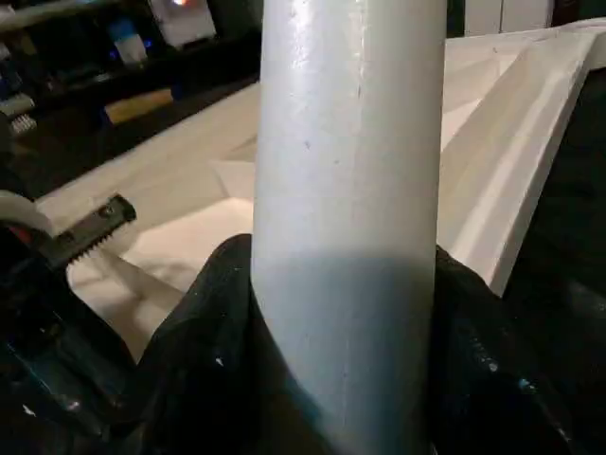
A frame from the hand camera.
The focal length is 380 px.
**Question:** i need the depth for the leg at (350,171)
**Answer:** 2.8 inches

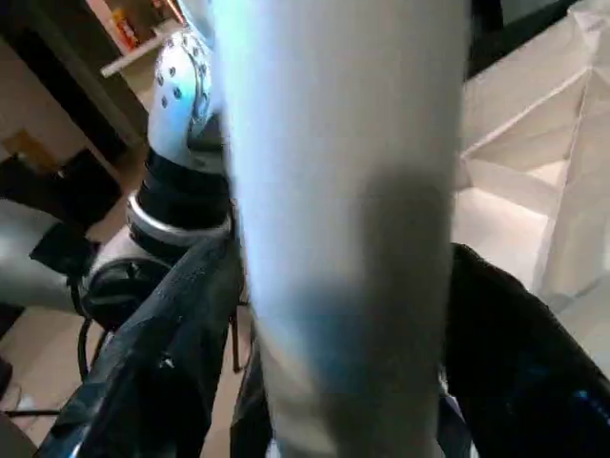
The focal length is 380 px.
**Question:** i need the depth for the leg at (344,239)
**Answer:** 2.5 inches

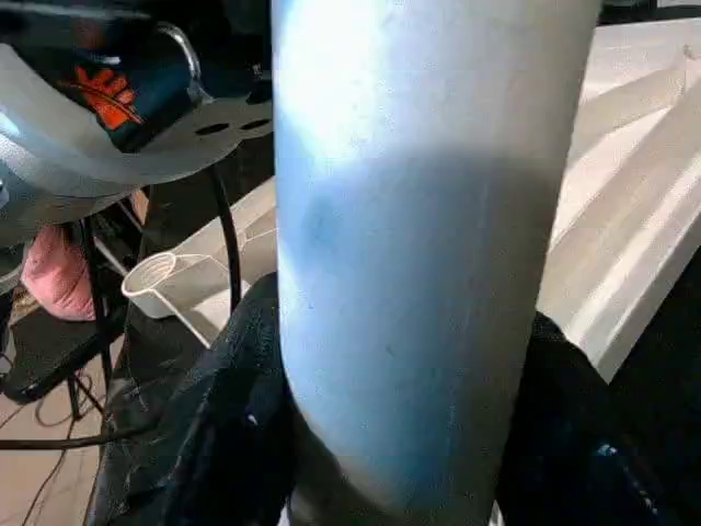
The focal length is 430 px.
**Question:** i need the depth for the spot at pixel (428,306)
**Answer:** 2.4 inches

